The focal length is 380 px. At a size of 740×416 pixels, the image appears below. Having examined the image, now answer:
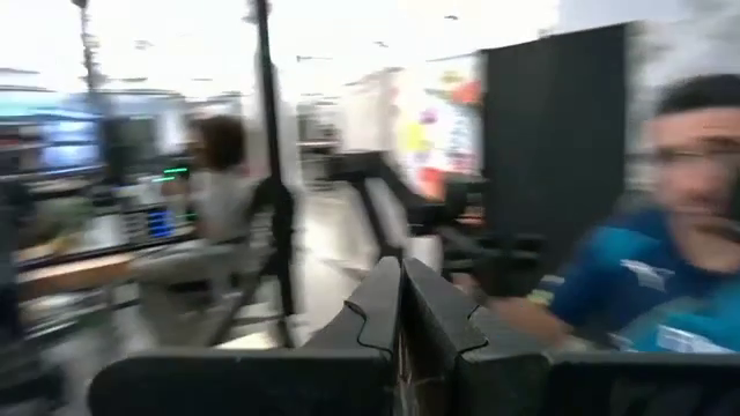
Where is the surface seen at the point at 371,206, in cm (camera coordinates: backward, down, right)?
(-79.4, -1.0, -0.2)

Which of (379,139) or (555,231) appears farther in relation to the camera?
(379,139)

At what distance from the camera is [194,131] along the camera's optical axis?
1.731 m

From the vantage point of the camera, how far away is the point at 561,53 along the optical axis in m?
1.611

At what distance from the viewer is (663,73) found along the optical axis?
1.499 metres

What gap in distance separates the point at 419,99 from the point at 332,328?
267.6 centimetres

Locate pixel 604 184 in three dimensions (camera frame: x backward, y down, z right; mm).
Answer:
(-1533, -110, 955)

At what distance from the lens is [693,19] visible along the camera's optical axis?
1.446 m

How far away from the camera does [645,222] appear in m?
0.663

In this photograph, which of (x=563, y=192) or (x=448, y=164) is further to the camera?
(x=448, y=164)

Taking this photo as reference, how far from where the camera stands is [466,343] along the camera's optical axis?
6.0 centimetres

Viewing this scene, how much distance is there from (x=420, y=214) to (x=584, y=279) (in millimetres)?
356

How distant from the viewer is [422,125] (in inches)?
101.97

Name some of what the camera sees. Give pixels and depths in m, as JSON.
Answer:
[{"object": "blue shirt", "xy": [648, 288], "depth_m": 0.625}]

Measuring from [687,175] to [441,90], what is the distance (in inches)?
80.17

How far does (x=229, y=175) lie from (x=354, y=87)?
164.1cm

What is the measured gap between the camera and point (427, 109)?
2.554 meters

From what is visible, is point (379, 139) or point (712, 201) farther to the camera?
point (379, 139)
